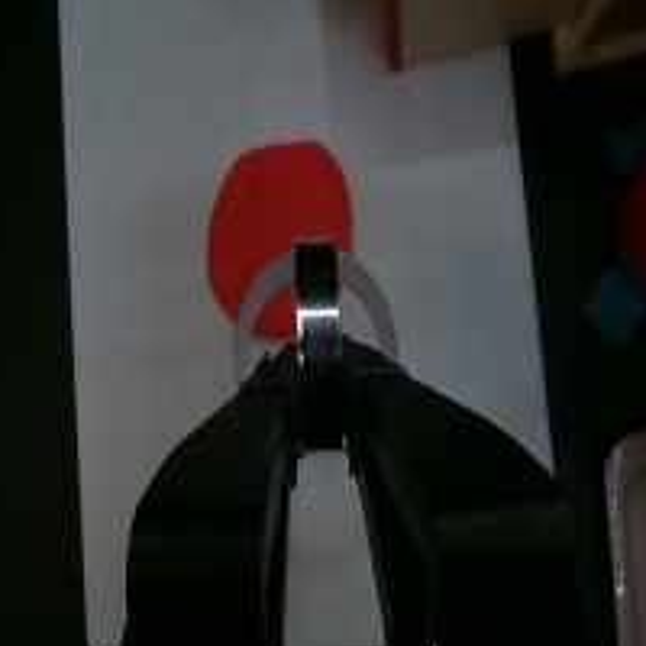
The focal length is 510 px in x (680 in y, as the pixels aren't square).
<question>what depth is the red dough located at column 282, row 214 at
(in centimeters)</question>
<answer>29.0 cm</answer>
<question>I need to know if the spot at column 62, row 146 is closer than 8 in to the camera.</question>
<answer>nope</answer>
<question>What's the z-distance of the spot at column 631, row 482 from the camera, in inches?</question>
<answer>10.5 in</answer>
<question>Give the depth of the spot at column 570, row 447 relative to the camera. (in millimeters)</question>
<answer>273 mm</answer>
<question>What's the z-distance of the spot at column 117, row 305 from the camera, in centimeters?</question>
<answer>30.5 cm</answer>
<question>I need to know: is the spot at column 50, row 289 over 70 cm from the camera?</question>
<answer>nope</answer>
